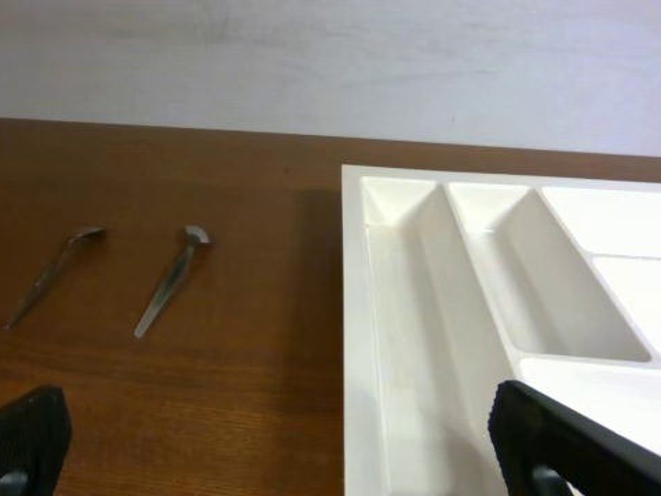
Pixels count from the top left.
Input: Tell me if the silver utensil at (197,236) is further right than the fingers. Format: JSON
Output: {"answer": false}
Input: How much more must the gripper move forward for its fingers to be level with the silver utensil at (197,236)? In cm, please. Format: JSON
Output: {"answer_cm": 30.8}
